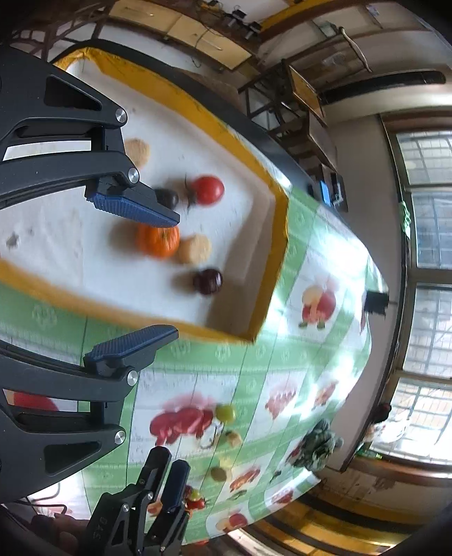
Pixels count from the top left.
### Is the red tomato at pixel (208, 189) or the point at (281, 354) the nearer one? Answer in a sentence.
Measured from the camera, the closer of the red tomato at pixel (208, 189) and the point at (281, 354) is the red tomato at pixel (208, 189).

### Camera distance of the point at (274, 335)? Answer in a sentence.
The distance from the camera to the point at (274, 335) is 301 mm.

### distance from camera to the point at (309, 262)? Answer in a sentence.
In camera coordinates, the point at (309, 262) has a depth of 314 mm.

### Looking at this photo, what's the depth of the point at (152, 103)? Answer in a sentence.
The photo places the point at (152, 103) at a depth of 150 mm.

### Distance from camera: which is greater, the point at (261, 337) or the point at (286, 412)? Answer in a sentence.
Of the two, the point at (261, 337) and the point at (286, 412), the farther is the point at (286, 412).

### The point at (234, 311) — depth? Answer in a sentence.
Seen from the camera, the point at (234, 311) lies at a depth of 244 mm.

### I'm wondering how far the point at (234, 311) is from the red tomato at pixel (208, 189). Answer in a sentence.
The straight-line distance between the red tomato at pixel (208, 189) and the point at (234, 311) is 136 mm.

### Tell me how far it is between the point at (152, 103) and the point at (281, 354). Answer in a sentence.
The Euclidean distance from the point at (152, 103) to the point at (281, 354) measures 374 mm.

